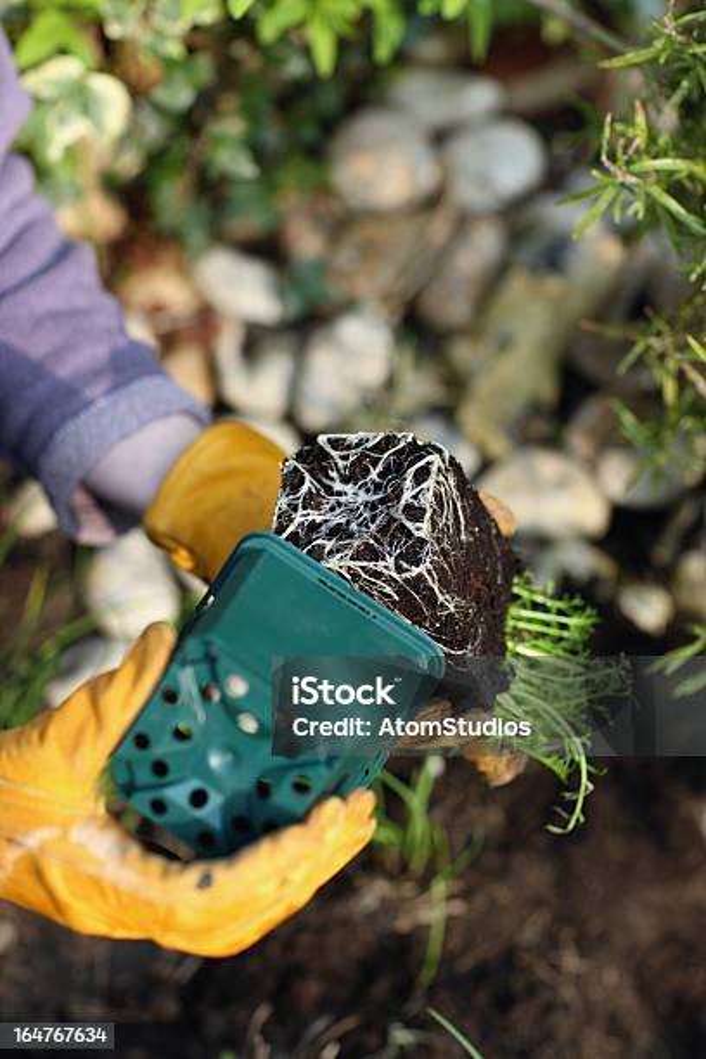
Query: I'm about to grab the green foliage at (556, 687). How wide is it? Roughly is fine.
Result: about 6 cm
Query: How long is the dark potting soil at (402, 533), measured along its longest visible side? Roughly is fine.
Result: about 11 cm
